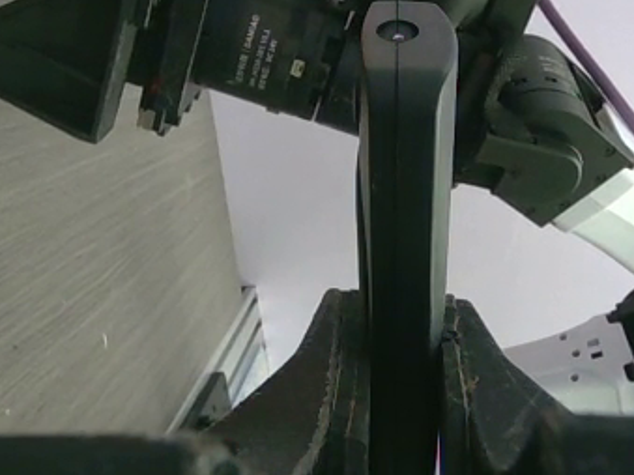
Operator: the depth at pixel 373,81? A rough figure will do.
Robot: About 0.09 m from the camera.
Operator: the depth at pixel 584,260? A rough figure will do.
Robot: About 0.83 m from the camera.
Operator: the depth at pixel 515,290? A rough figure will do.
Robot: About 0.84 m from the camera.
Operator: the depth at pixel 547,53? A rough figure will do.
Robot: About 0.34 m from the camera.
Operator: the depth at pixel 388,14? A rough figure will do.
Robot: About 0.10 m from the camera.
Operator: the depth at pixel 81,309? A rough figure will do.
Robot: About 0.43 m from the camera.
